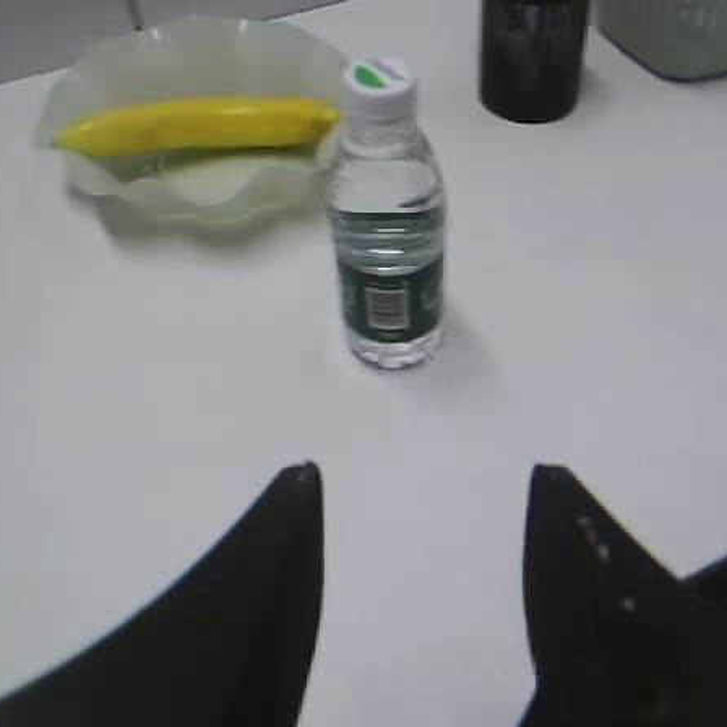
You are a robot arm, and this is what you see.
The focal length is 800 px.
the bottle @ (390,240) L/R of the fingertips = left
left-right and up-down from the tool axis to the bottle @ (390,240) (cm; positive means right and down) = -1.1, 2.9
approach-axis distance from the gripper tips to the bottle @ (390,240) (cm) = 26.2
